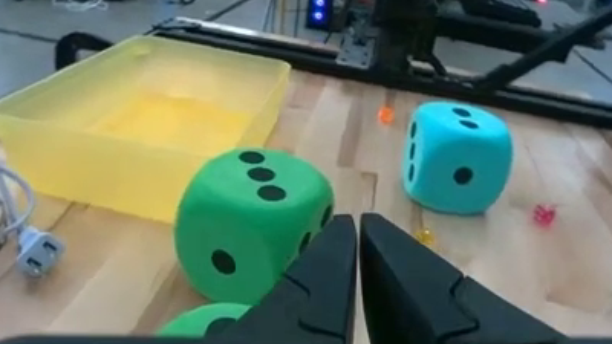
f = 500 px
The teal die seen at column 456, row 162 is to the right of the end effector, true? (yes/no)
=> Yes
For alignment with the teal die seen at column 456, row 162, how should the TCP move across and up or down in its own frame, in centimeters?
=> It's 11.0 centimeters right and 10.1 centimeters down in the gripper's frame.
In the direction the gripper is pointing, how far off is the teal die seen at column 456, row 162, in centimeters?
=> The teal die seen at column 456, row 162 is 29.2 centimeters ahead.
